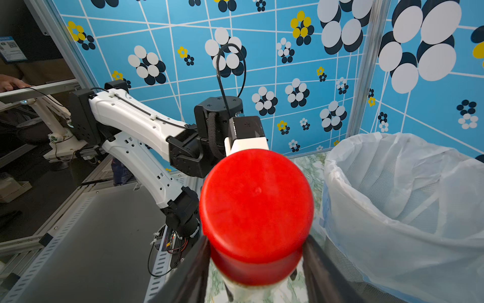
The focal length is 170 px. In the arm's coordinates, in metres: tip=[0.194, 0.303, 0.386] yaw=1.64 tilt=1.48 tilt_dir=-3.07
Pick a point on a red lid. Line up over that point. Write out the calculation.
Red lid: pixel (255, 204)
Going straight down, the gripper lands at: (252, 244)
Gap right in the picture ≈ 0.003 m
Gap up in the picture ≈ 0.003 m
Picture right, in the arm's axes = (cos(yaw), sin(yaw)) = (cos(1.64), sin(1.64)) = (-0.069, 0.998)
Picture up, in the arm's axes = (-sin(yaw), cos(yaw)) = (-0.998, -0.069)
Move = gap right × picture right + gap up × picture up = 0.003 × (-0.069, 0.998) + 0.003 × (-0.998, -0.069) = (-0.003, 0.003) m
Target = tip + move = (0.194, 0.303) + (-0.003, 0.003) = (0.191, 0.306) m
Distance to move = √((-0.003)² + 0.003²) = 0.004 m
Lined up before moving (within 0.02 m)? 0.004 < 0.02, so yes
